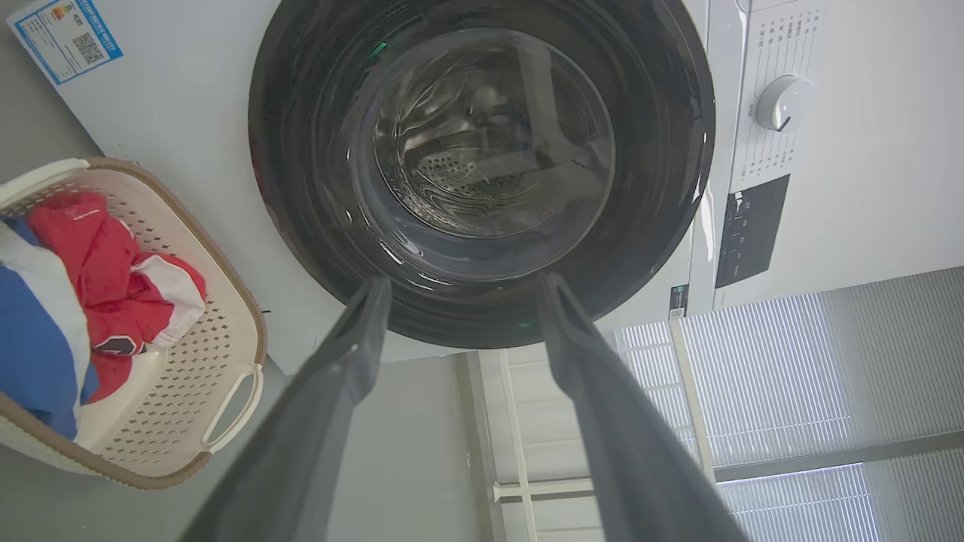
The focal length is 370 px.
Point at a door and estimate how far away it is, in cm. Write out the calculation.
Pixel: (301, 188)
Edge pixels: (257, 174), (707, 174)
Apparent span = 707 − 257 = 450 px
Real span ≈ 49.2 cm
Distance = focal length × real span ÷ apparent span = 370 × 49.2 ÷ 450 = 40.5 cm
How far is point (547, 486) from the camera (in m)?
1.66
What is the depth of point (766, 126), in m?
0.41
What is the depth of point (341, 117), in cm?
39.6
